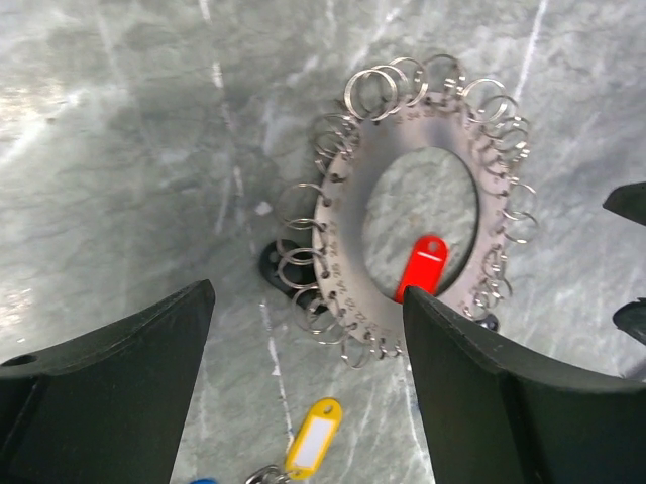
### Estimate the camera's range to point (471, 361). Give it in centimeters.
That's 8.1 centimeters.

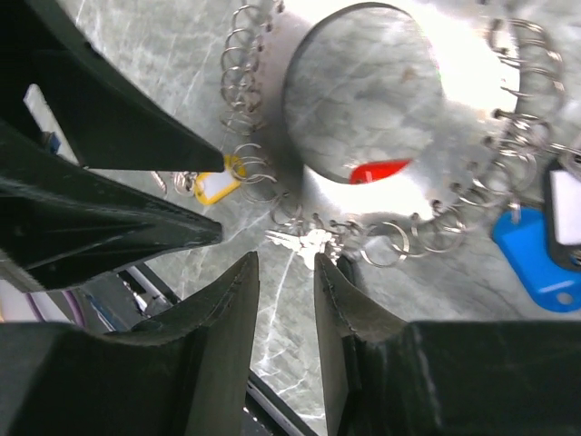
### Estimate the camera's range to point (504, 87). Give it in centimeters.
That's 14.7 centimeters.

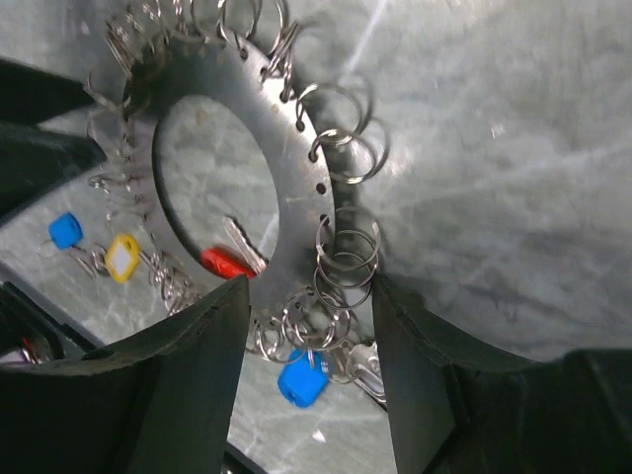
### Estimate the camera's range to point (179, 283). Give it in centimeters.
That's 22.3 centimeters.

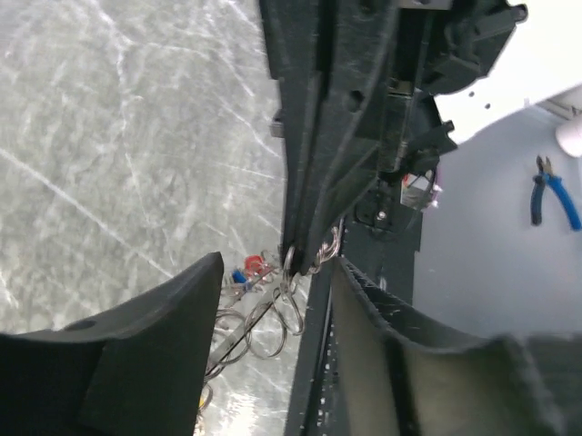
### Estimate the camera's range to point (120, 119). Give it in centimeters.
That's 44.5 centimeters.

